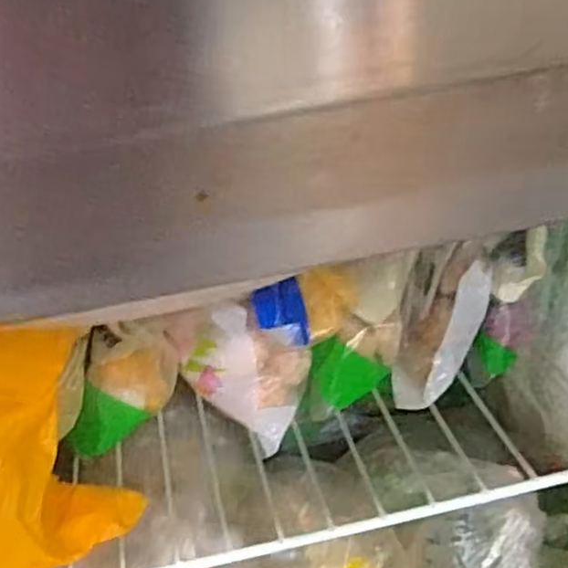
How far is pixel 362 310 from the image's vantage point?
0.48 m

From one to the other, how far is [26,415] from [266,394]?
6.38 inches

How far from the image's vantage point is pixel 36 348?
0.38 m

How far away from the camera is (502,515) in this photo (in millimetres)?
473

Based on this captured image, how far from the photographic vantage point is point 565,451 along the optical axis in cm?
55.2

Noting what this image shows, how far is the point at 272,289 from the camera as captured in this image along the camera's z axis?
1.532 ft

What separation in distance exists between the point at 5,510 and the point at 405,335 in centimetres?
27.7

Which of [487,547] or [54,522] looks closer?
[54,522]

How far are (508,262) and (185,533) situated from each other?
0.934 ft

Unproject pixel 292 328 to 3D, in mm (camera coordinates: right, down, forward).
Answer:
(5, 29, 461)

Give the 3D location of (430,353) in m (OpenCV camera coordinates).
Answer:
(0.096, 0.047, 0.477)

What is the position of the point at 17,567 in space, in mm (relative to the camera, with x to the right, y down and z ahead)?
(-147, 156, 374)

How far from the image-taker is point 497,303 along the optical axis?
0.49 meters

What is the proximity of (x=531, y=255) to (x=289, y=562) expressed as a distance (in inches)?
10.73

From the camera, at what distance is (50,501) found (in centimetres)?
41.5

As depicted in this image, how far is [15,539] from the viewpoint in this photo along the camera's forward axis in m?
0.37

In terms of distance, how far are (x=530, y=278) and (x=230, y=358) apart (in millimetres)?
203

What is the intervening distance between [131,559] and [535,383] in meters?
0.34

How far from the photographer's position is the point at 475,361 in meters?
0.50

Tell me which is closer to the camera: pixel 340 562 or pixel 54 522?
pixel 54 522
